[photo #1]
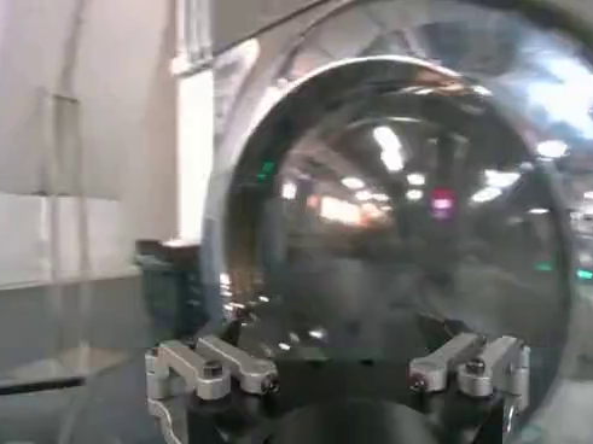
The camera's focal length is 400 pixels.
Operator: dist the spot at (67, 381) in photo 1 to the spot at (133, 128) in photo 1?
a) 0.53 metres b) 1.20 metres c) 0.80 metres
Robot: b)
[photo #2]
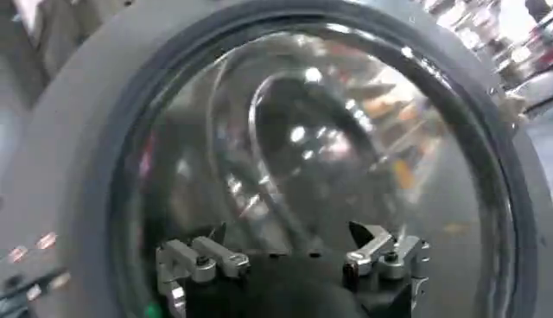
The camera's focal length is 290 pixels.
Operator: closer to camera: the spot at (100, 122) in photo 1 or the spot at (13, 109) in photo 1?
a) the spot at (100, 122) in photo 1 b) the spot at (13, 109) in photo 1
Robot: b)
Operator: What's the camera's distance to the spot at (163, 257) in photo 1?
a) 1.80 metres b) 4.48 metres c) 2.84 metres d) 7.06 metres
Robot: a)
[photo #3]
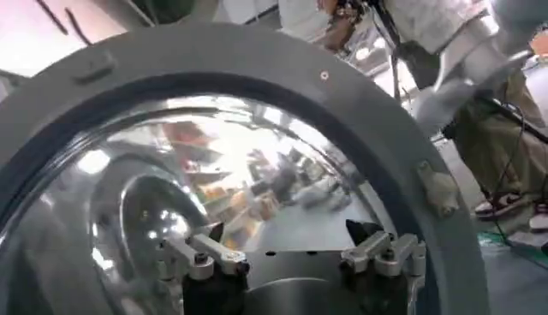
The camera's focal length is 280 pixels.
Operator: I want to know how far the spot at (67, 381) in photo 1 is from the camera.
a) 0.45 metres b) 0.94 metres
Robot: b)
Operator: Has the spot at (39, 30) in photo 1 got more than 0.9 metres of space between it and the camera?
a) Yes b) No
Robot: a)
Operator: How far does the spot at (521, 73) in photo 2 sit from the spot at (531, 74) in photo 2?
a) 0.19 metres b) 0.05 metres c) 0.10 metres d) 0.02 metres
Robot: c)
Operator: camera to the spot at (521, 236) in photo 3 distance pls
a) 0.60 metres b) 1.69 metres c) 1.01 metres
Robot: c)
